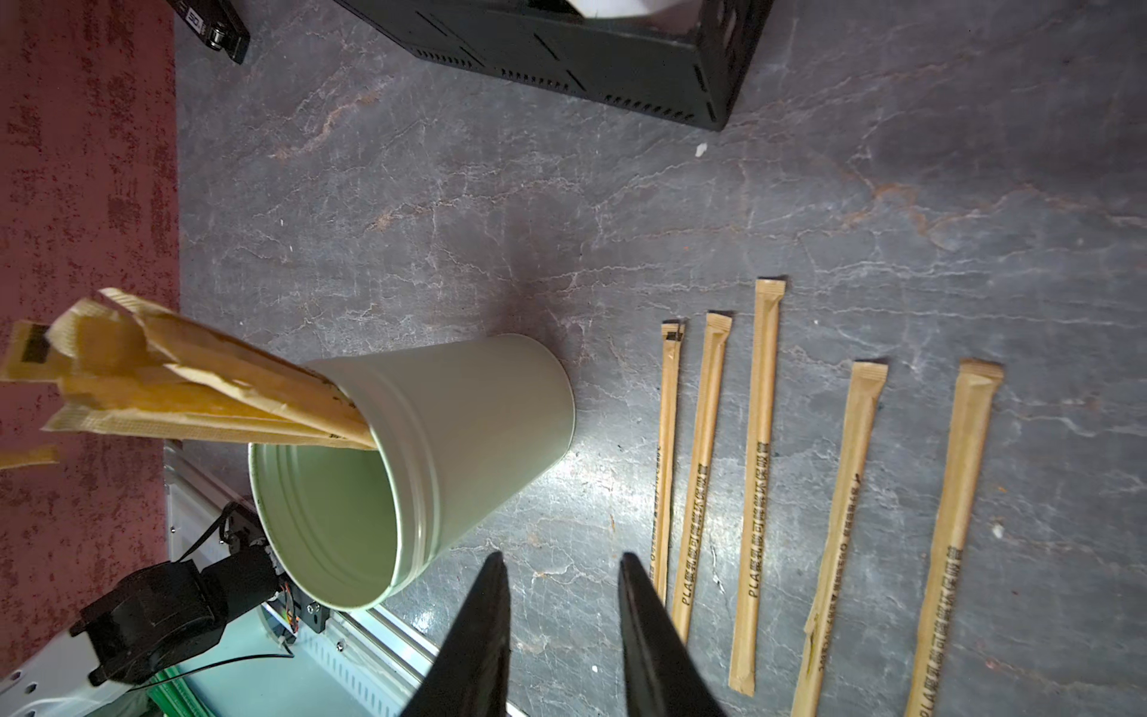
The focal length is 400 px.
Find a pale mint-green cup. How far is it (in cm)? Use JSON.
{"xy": [468, 407], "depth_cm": 19.9}
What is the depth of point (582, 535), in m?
0.30
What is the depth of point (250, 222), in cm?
45.6
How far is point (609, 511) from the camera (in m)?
0.29
